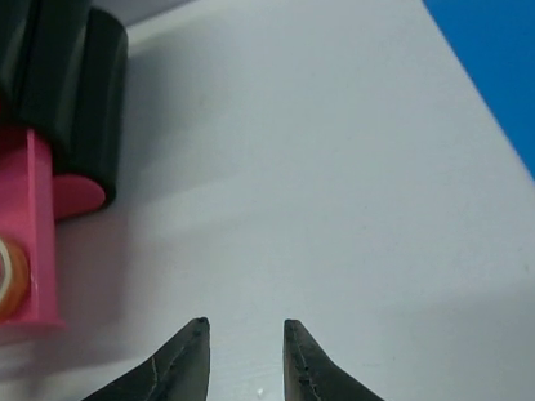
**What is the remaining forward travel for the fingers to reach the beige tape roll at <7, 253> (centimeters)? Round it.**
16cm

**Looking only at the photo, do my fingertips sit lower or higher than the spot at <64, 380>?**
higher

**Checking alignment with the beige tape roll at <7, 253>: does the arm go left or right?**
left

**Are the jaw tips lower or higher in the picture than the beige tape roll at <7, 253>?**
lower

